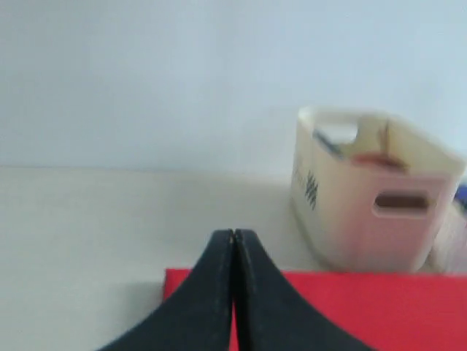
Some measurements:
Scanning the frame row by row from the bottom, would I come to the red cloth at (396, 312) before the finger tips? Yes.
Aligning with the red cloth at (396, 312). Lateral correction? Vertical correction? Approximately 18.2 centimetres right and 23.1 centimetres down.
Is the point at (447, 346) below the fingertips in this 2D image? Yes.
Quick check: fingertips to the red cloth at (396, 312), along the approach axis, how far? 21.9 centimetres along the approach axis.
